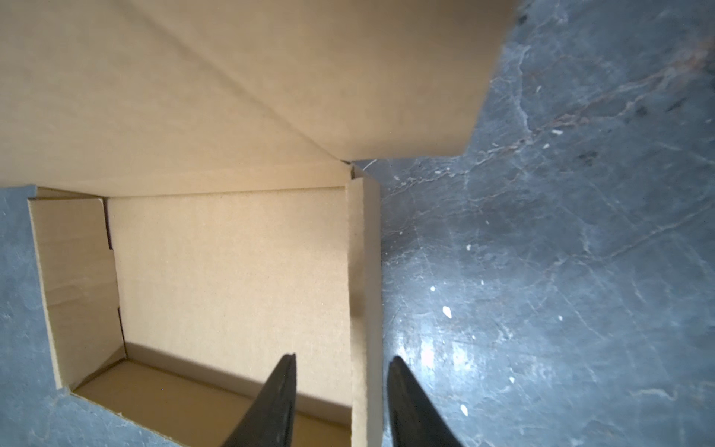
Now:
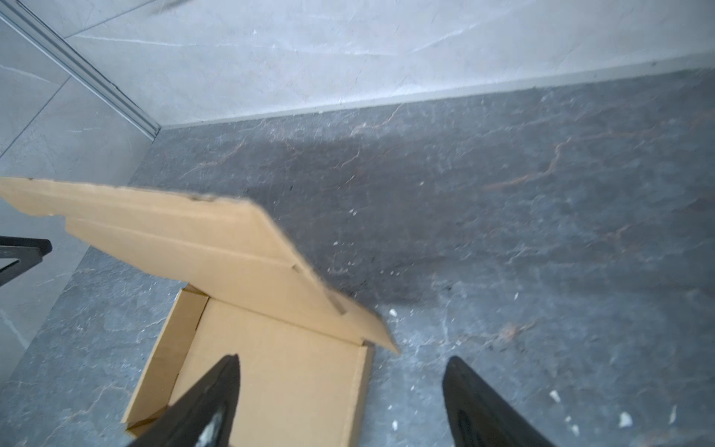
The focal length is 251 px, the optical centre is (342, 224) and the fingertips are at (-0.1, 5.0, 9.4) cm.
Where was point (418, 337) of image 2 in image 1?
[465, 153]
